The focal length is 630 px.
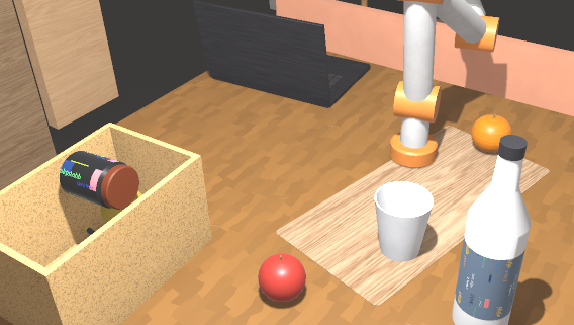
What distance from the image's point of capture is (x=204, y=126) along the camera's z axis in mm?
1371

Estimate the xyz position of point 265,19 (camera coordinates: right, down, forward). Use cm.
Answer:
(-4.6, -30.2, 133.4)

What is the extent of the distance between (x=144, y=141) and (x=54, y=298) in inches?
12.29

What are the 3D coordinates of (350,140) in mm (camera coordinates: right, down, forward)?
(129, -46, 1305)

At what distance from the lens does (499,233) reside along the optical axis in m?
0.779

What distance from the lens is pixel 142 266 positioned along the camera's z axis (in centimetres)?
93.3

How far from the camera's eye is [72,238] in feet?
3.477

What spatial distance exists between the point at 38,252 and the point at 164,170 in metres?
0.236

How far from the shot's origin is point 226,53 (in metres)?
1.462

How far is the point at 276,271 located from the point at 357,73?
728 mm

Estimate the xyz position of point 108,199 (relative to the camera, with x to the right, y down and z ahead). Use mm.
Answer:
(-262, 55, 926)

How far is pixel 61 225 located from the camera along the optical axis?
102.9 cm

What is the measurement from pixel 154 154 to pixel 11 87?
4.444 ft

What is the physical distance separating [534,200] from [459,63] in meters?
0.489

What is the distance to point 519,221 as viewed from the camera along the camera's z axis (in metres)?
0.778

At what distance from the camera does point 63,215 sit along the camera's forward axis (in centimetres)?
102.7

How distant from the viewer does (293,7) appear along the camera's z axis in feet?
5.659
